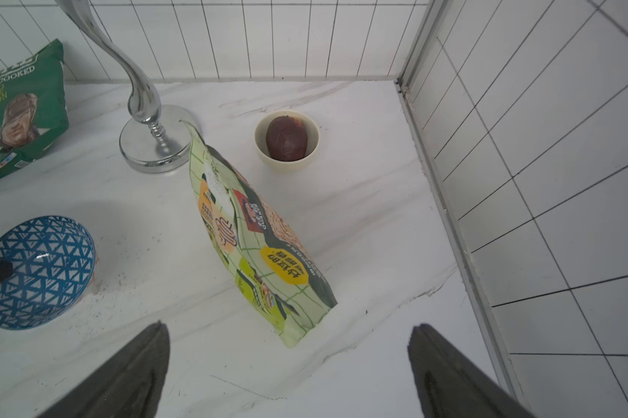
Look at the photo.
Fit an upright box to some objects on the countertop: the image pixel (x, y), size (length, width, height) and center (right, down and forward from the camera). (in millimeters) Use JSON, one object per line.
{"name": "cream bowl", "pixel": [312, 129], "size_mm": [110, 98, 66], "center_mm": [-49, -100, 440]}

